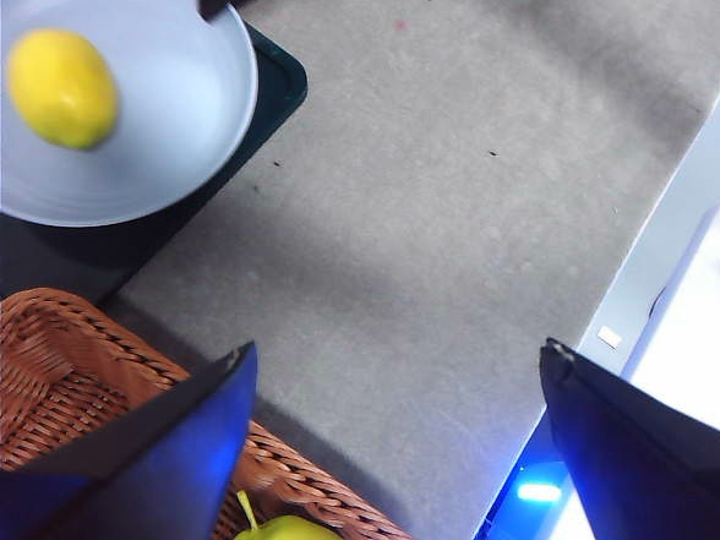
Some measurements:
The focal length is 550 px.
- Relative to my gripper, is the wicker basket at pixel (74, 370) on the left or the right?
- left
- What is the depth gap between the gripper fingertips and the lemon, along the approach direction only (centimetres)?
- 23.8 cm
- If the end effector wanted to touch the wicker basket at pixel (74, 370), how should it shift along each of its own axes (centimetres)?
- left 20.3 cm, down 12.1 cm, forward 18.3 cm
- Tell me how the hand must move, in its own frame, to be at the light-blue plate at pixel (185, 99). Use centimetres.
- left 16.0 cm, up 2.9 cm, forward 31.1 cm
